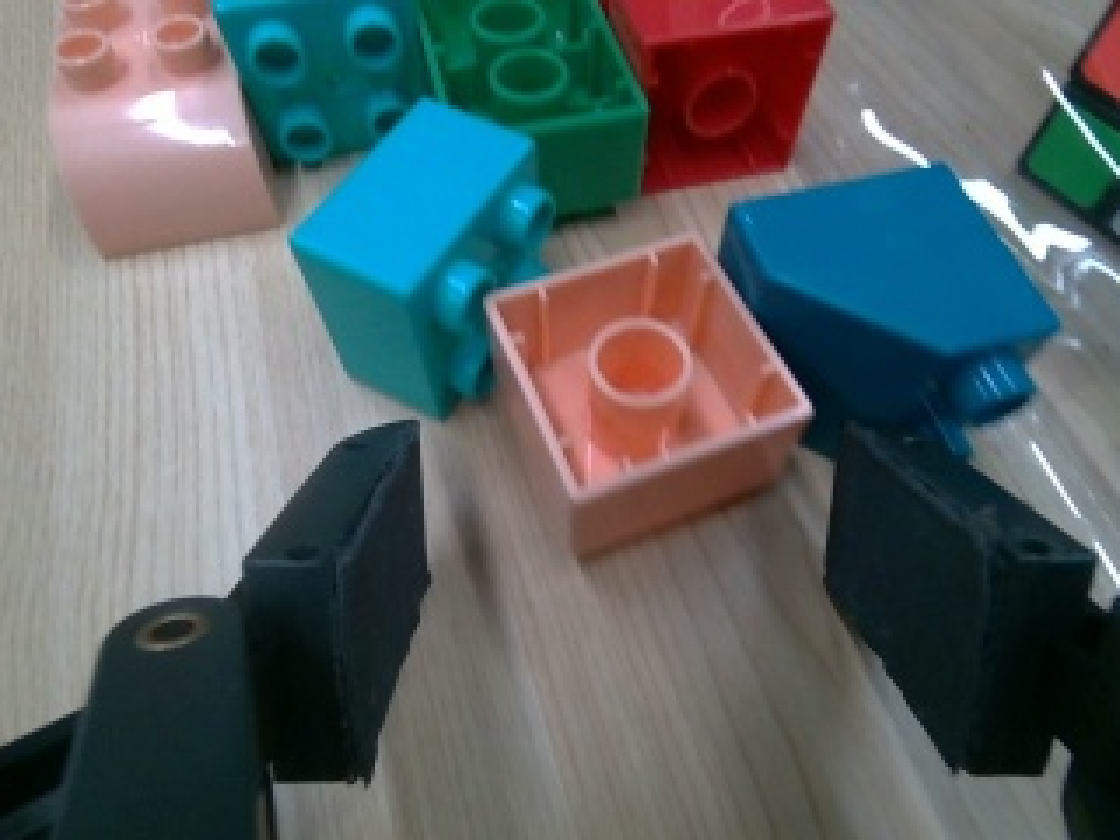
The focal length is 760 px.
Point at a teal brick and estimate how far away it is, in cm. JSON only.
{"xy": [411, 253], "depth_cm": 9.5}
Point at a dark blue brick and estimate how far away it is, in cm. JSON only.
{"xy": [880, 299], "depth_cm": 9.2}
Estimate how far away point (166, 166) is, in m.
0.128
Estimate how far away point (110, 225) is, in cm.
13.1
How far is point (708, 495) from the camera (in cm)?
10.3
